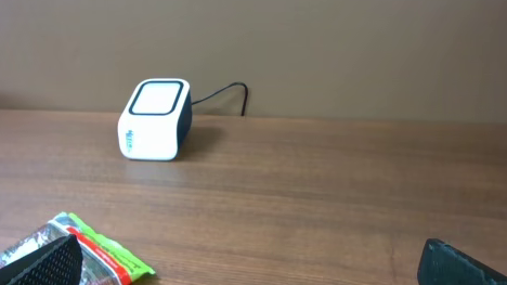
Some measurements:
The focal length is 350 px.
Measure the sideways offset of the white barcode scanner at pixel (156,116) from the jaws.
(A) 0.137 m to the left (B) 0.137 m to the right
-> A
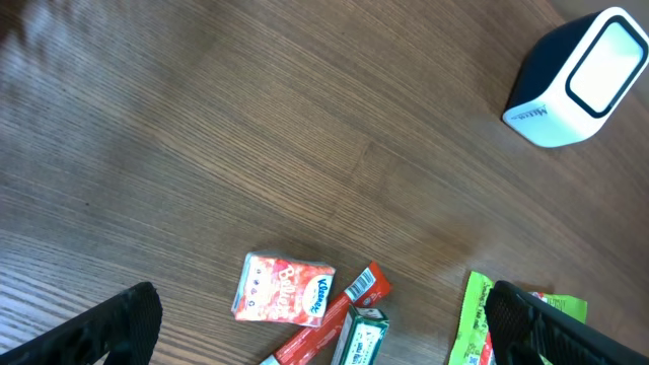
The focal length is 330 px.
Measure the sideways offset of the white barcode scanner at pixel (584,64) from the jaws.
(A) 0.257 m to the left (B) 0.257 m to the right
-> B
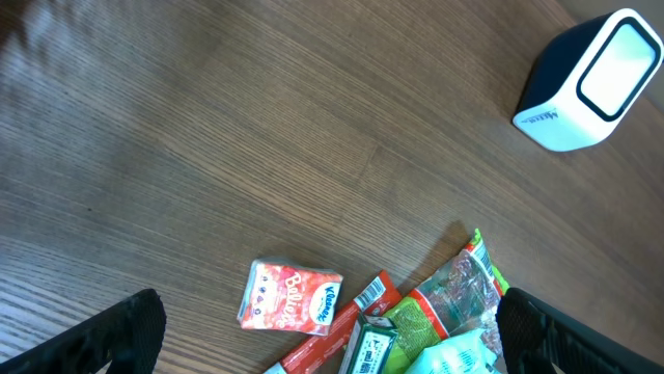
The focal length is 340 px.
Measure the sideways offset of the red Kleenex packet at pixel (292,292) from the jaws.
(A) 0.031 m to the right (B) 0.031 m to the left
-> B
